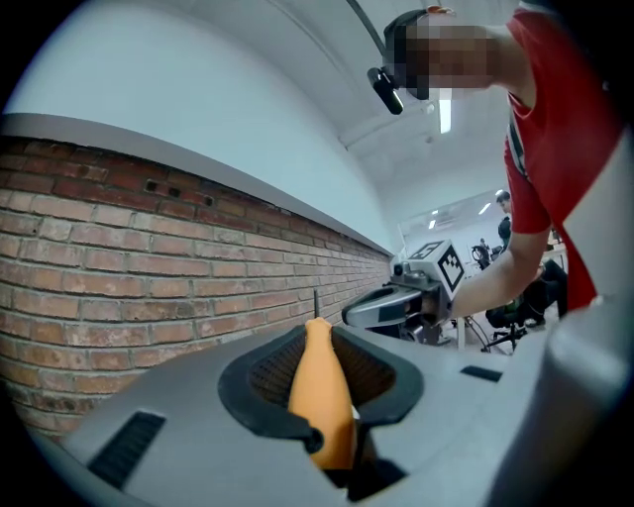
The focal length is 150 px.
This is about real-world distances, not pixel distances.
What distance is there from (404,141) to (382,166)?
661 mm

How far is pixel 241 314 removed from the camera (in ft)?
1.462

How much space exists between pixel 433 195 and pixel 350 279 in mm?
2771

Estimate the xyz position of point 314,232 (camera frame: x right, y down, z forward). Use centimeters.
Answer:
(-1.4, -14.0, 91.6)

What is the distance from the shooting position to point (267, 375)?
6.6 centimetres

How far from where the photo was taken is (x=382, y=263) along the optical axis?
2.243 meters

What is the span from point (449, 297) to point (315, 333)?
19.5cm

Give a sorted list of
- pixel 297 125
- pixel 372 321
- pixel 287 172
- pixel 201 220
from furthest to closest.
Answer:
1. pixel 297 125
2. pixel 287 172
3. pixel 201 220
4. pixel 372 321

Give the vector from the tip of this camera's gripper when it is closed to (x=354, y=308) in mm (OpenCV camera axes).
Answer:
(40, 16, 73)

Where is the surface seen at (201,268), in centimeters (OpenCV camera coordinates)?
(-34.4, 4.2, 38.3)

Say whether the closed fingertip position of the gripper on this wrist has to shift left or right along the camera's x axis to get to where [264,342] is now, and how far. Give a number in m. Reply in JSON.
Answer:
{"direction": "left", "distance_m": 0.041}

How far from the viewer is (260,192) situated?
542 millimetres

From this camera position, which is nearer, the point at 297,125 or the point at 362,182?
the point at 297,125

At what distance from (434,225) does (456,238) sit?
94.8 cm

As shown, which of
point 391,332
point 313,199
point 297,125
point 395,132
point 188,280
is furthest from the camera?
point 395,132

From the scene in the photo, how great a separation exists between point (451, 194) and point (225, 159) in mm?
3556

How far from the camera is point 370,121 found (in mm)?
1412

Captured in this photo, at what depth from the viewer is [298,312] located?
0.652 meters

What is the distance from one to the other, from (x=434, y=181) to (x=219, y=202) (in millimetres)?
3587

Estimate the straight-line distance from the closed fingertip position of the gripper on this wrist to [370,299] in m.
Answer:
0.132

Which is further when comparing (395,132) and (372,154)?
(372,154)

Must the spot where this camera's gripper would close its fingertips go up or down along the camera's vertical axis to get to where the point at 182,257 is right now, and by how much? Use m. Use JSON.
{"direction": "up", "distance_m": 0.044}

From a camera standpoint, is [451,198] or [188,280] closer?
[188,280]

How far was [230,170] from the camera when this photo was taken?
15.79 inches

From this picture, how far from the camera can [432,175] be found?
2.413 metres

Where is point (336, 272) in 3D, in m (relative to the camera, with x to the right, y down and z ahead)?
(0.132, 0.123, 1.008)

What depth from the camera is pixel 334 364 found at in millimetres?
84
